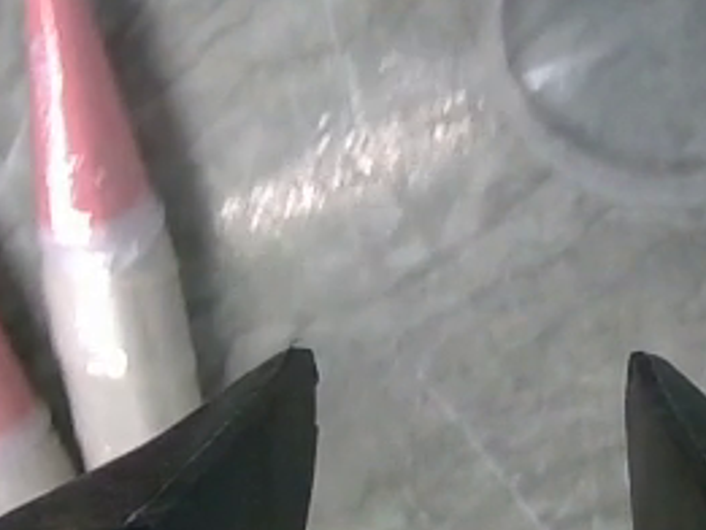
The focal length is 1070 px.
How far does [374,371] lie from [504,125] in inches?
2.58

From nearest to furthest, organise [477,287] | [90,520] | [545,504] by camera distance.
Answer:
1. [90,520]
2. [477,287]
3. [545,504]

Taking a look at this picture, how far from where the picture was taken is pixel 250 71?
20.8cm

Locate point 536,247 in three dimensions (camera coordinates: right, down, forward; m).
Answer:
(0.038, -0.004, 0.215)

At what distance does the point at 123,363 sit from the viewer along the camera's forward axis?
22.1 centimetres

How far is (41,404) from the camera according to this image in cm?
24.8

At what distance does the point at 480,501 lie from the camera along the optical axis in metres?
0.251

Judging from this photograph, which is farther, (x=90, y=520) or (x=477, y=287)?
(x=477, y=287)

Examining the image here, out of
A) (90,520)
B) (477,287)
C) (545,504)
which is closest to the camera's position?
(90,520)

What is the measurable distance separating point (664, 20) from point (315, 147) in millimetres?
72

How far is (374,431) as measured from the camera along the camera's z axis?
0.807ft

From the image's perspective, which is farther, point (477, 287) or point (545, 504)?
point (545, 504)

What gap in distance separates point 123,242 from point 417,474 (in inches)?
3.54

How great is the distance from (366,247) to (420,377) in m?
0.034

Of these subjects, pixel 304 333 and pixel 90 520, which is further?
pixel 304 333

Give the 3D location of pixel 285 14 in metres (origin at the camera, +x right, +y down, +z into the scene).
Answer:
(-0.012, -0.047, 0.201)

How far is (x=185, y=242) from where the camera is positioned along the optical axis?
23.0cm

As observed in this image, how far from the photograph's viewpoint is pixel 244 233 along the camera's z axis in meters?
0.226

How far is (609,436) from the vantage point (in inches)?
9.26

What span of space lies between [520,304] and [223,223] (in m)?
0.064

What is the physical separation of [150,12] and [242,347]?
0.076 meters

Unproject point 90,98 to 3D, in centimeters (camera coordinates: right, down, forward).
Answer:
(-4.6, -3.0, 19.8)

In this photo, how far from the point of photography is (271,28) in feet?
0.664
